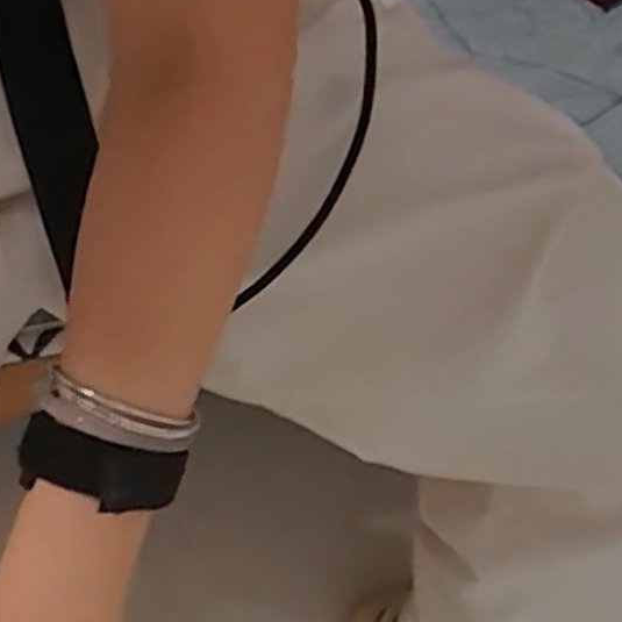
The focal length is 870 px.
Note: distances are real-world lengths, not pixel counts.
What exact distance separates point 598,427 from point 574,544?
10.7 centimetres

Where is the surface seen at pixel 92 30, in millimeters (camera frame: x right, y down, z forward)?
(-89, -115, 347)

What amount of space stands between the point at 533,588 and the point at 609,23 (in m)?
0.356

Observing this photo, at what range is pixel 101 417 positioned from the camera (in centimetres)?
29.8

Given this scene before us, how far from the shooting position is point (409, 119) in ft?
1.402

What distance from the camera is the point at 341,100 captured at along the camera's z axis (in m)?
0.415

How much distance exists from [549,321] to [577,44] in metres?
0.223

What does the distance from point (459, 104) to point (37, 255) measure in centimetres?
21.2

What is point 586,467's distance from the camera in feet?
1.372

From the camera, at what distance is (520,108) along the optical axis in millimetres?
426

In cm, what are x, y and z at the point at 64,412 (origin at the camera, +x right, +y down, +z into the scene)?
(-8.7, 3.5, 30.4)

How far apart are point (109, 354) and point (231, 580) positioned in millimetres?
642

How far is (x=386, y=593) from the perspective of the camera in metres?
0.756

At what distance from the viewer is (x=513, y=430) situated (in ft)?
1.397

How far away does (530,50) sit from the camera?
21.03 inches

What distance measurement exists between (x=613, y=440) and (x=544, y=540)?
11.4 centimetres

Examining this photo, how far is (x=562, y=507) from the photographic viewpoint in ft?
1.587

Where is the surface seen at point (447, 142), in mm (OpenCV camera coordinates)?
(65, -82, 420)
